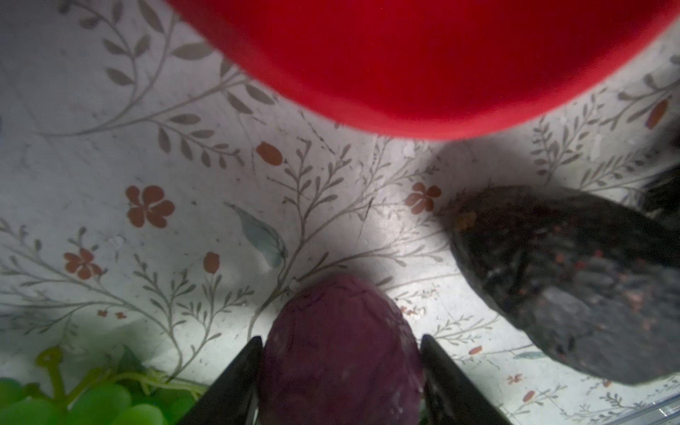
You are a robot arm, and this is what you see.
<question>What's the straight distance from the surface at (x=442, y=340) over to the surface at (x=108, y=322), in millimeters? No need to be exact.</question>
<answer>161</answer>
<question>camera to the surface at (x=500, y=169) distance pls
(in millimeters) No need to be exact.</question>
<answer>99</answer>
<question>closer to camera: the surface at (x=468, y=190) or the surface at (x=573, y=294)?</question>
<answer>surface at (x=573, y=294)</answer>
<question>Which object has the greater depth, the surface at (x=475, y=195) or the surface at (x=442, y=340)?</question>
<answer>surface at (x=442, y=340)</answer>
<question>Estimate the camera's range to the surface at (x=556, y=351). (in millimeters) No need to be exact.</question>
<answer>78</answer>
